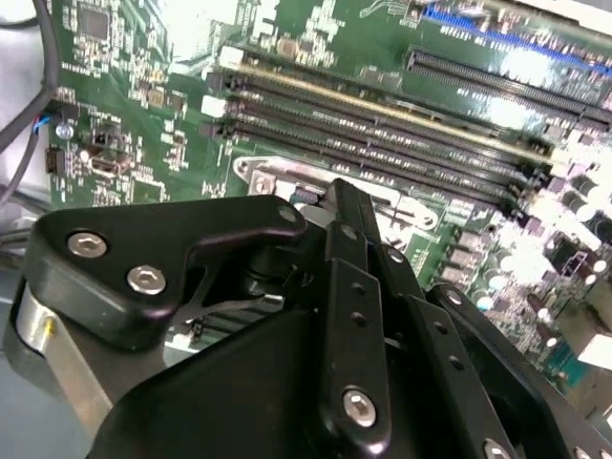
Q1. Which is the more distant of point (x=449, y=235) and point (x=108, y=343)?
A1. point (x=449, y=235)

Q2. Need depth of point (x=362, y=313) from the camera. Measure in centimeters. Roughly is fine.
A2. roughly 9 cm

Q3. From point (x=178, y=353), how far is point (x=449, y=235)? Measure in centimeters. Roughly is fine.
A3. roughly 17 cm

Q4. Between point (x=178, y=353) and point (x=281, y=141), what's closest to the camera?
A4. point (x=281, y=141)

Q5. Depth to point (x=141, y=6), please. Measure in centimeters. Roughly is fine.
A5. roughly 18 cm

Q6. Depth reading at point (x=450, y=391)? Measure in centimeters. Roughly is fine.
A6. roughly 8 cm

